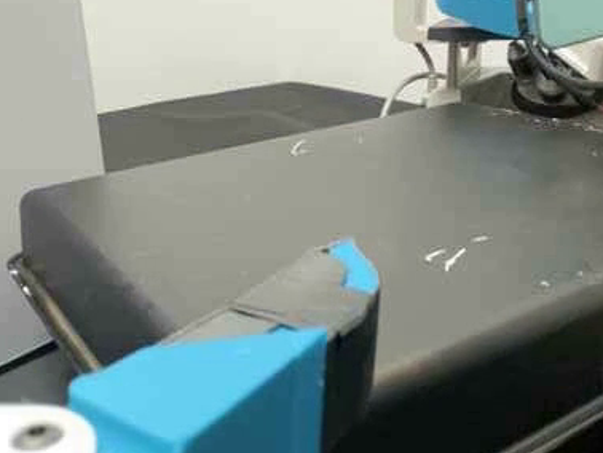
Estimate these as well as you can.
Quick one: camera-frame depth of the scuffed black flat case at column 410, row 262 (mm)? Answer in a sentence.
In camera coordinates, the scuffed black flat case at column 410, row 262 has a depth of 302 millimetres.
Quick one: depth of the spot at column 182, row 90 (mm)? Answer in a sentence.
In camera coordinates, the spot at column 182, row 90 has a depth of 1327 millimetres.
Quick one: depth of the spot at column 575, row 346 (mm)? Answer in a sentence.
In camera coordinates, the spot at column 575, row 346 has a depth of 272 millimetres.
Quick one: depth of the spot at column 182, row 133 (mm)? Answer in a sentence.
In camera coordinates, the spot at column 182, row 133 has a depth of 1053 millimetres.
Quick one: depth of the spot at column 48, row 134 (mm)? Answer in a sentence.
In camera coordinates, the spot at column 48, row 134 has a depth of 445 millimetres.
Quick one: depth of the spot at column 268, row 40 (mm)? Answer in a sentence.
In camera coordinates, the spot at column 268, row 40 has a depth of 1422 millimetres.
